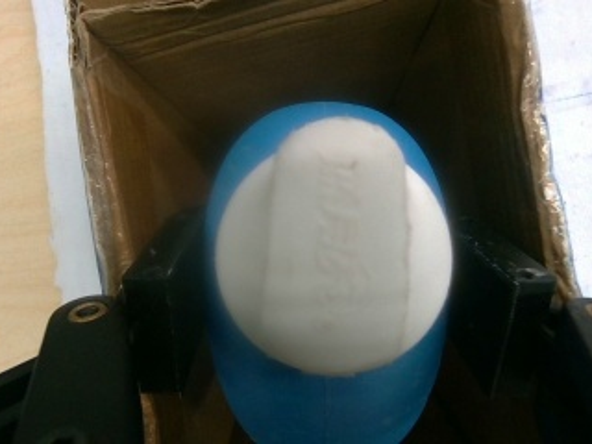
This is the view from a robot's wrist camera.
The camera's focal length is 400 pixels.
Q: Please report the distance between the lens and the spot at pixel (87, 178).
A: 9.3 centimetres
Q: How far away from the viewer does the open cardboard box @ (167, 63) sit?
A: 11.2 centimetres
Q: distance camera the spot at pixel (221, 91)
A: 13.5 centimetres
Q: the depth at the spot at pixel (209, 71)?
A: 12.2 centimetres
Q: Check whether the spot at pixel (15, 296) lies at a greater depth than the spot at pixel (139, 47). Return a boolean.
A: true
